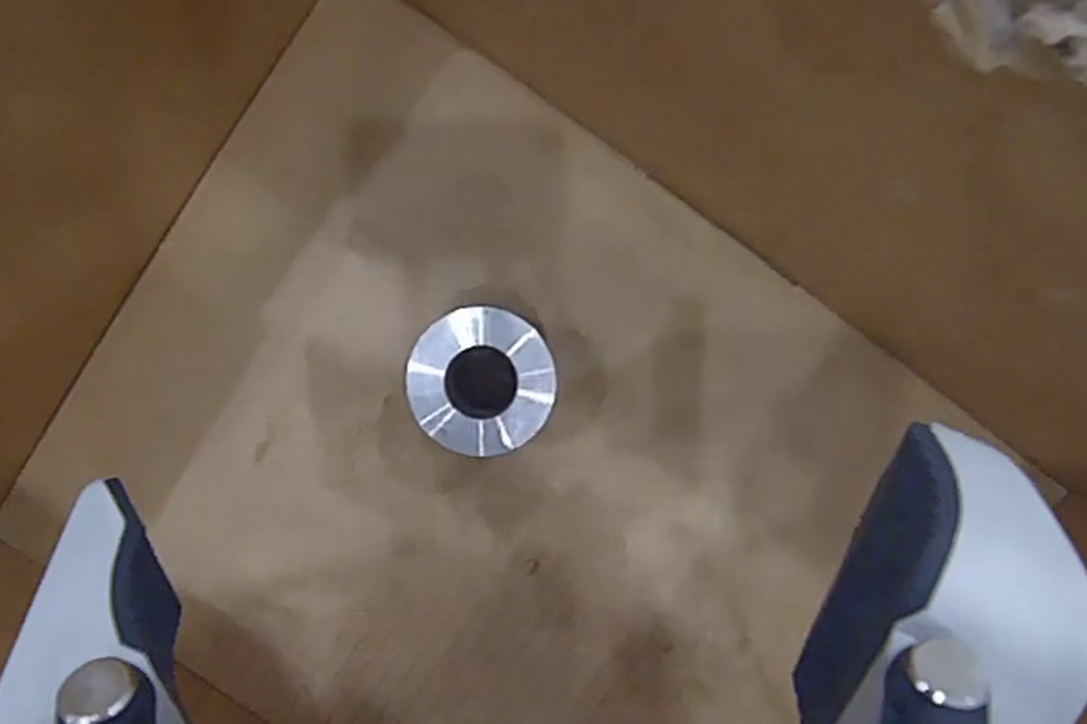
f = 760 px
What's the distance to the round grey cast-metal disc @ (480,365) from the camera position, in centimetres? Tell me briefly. I'd estimate 19.7 centimetres.
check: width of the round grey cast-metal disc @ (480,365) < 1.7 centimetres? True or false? False.
